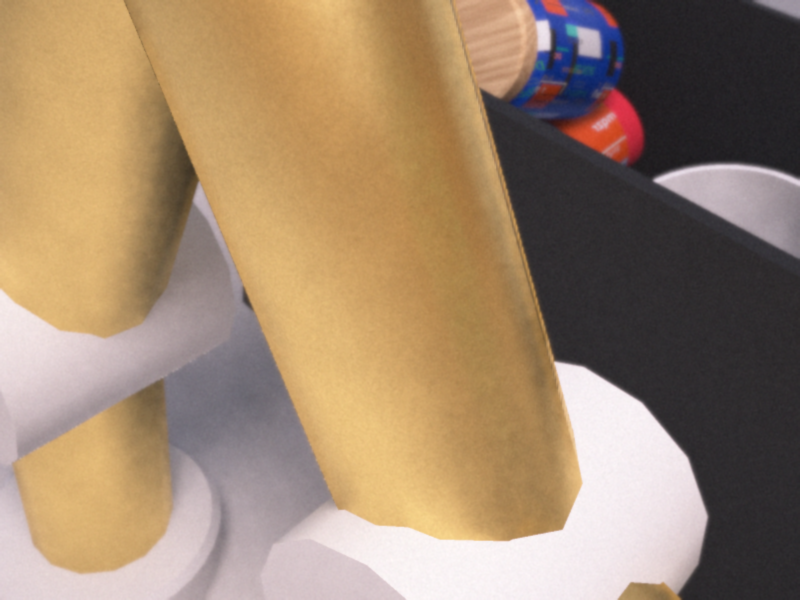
Question: Depth check: is point (x=93, y=421) in front of the jar seen at (x=543, y=53) from the camera's point of view? Return a boolean.
Answer: true

Question: So how far is point (x=82, y=559) from the jar seen at (x=543, y=53)? Report lengths in mm.
Answer: 326 mm

Question: I'm trying to tell which is farther from the camera, point (x=189, y=358) or point (x=385, y=368).
Answer: point (x=189, y=358)

